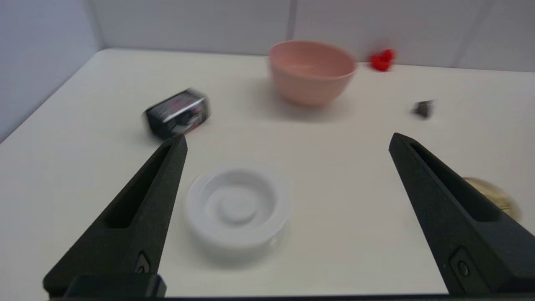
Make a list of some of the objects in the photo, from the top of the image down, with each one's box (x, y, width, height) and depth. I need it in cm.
1. pink bowl: [269, 41, 87, 65], 50.6 cm
2. small red object: [370, 49, 25, 22], 59.2 cm
3. small black object: [145, 88, 65, 51], 35.8 cm
4. small black object: [413, 100, 20, 19], 46.3 cm
5. small black object: [389, 133, 146, 162], 7.1 cm
6. small black object: [43, 135, 144, 163], 7.0 cm
7. white round plastic lid: [185, 166, 104, 87], 27.8 cm

